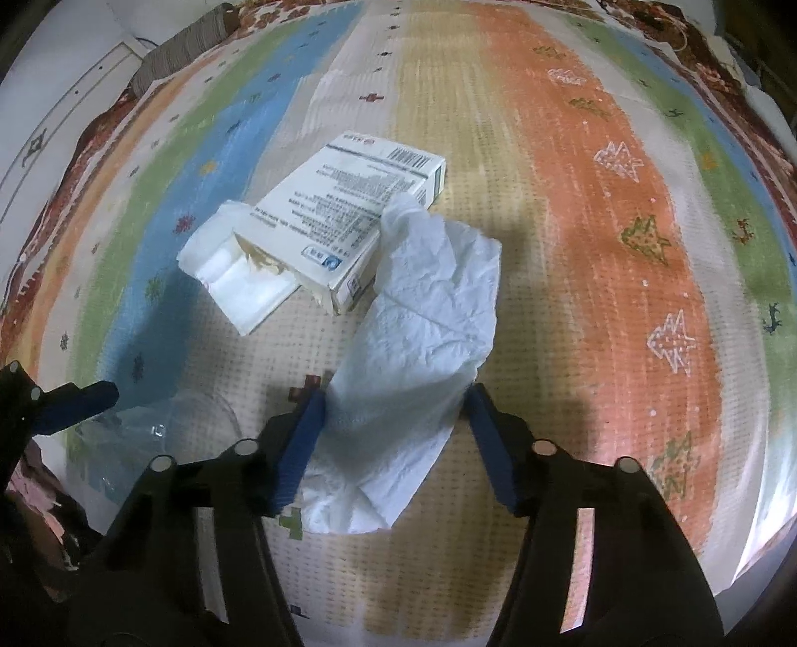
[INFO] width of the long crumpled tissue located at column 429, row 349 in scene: 0.05 meters.
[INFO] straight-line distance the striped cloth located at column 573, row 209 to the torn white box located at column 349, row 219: 0.13 meters.
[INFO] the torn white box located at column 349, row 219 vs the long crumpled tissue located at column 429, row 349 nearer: The long crumpled tissue.
